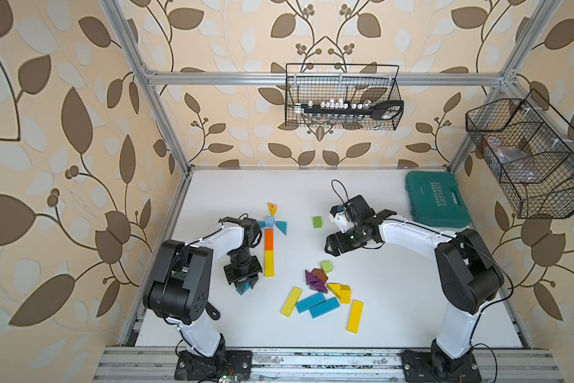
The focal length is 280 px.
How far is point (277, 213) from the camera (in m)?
1.08
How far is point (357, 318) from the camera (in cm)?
83.9
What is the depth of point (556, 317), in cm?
76.0
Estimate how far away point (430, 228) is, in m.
0.59
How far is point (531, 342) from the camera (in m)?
0.84
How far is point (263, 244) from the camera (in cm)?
99.0
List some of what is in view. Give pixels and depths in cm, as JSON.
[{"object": "green plastic tool case", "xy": [436, 199], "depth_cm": 105.6}, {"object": "aluminium front rail", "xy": [517, 369], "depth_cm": 76.0}]
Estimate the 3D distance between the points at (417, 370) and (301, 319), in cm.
33.8
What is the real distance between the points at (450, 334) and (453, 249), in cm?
23.3
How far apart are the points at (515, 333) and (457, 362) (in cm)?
32.8
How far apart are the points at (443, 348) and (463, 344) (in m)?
0.05
